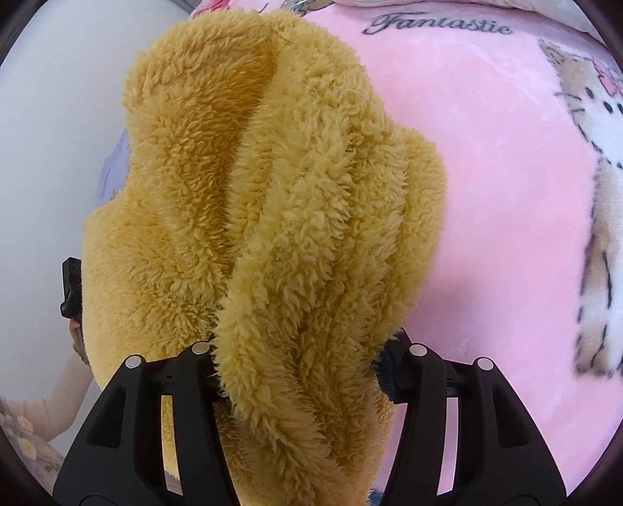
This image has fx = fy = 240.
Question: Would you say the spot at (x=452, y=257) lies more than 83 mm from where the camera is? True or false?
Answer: true

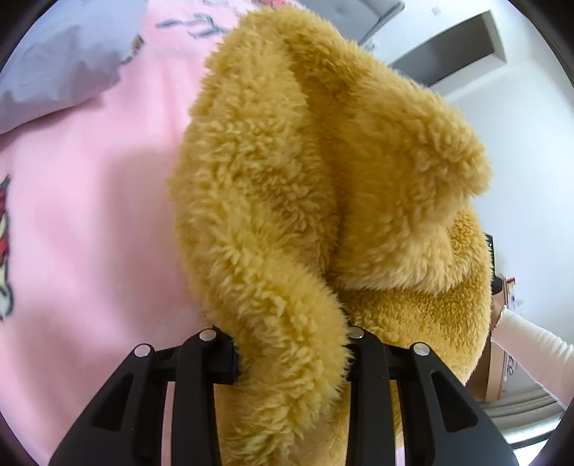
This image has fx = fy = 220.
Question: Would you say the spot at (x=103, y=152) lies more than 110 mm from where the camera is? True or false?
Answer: true

